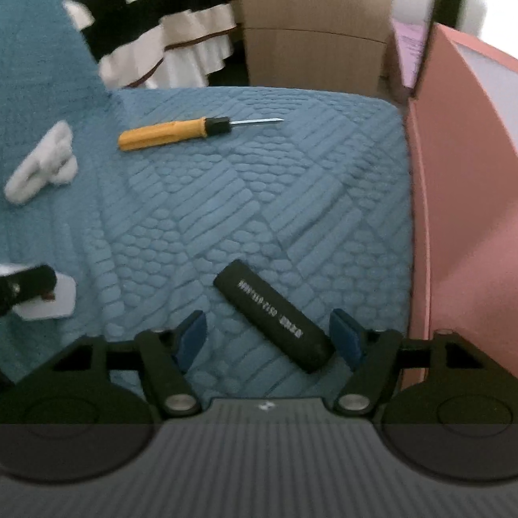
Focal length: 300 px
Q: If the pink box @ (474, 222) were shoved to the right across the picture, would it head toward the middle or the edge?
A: the edge
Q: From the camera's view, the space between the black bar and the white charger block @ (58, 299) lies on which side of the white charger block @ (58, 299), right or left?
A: right
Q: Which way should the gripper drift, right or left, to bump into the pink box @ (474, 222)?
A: right
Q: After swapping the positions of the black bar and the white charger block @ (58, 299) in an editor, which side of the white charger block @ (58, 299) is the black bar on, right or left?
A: left
